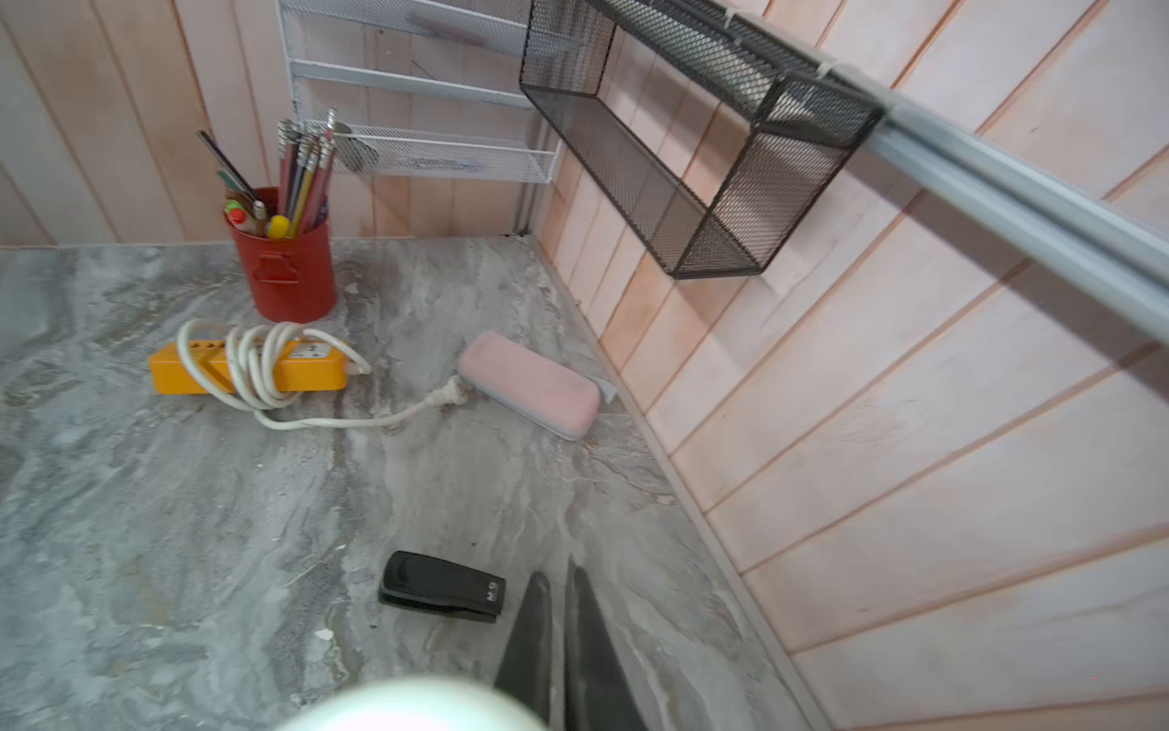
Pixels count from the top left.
Which side of the photo, bottom or top, should a crop start from so that the wrapped yellow strip disappears before the black stapler?
Answer:
top
If the image were wrongly displayed as its mirror image, which way would one look from the black stapler to find the wrapped yellow strip, right or left?
Answer:
right
Does the wrapped yellow strip sit sideways between the black stapler and the image's right edge?
Answer:
no
In standard image coordinates, where y grows downward, which of the black stapler or the wrapped yellow strip has the larger y value?
Answer:
the black stapler
